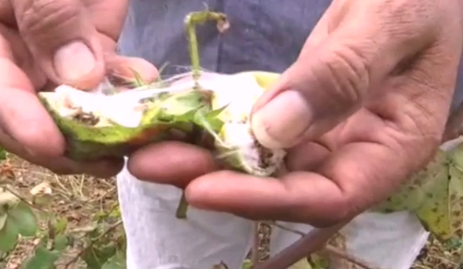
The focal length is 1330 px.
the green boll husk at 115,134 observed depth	0.41 m
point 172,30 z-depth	0.52 m
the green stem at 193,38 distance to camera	0.42 m
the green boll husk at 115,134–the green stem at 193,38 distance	0.04 m
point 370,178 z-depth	0.43 m
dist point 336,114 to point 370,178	0.03 m
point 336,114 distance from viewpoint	0.41 m
